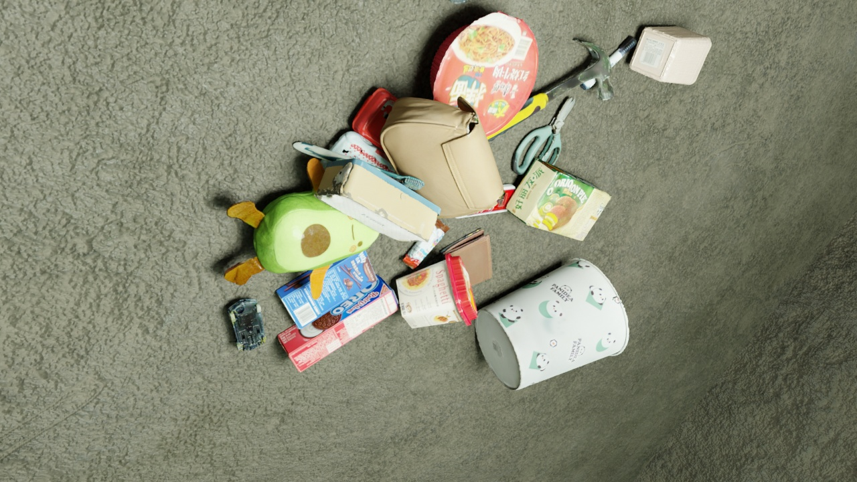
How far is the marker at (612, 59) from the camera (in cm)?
111.1
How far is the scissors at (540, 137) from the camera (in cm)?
112.2
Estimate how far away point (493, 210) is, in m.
1.12
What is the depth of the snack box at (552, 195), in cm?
120.6
